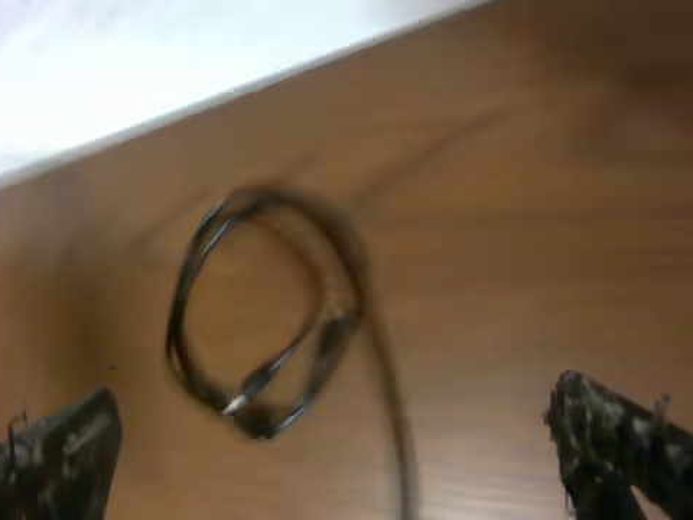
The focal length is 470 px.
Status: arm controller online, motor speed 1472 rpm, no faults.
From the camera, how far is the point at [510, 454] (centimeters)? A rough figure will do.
24 cm.
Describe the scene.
A dark cable lies loosely coiled on a brown, wood-like surface, with one end trailing toward the bottom of the view. Two dark, worn gripper fingers show at the lower left and lower right. A bright white area fills the upper left corner, and the picture is somewhat blurry.
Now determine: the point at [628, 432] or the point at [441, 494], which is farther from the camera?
The point at [441, 494].
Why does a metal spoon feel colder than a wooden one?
Metal conducts heat away from your hand faster than wood does.
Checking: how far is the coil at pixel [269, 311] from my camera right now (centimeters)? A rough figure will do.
31 cm.
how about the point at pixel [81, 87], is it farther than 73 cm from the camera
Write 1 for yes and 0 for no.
0
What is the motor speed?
1472 rpm
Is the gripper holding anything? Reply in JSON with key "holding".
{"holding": false}
